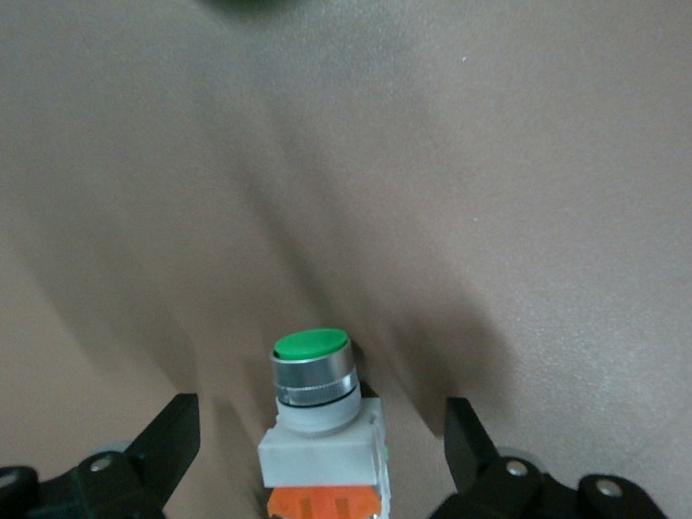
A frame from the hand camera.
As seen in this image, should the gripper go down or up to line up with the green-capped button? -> up
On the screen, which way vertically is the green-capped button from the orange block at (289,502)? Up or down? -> up
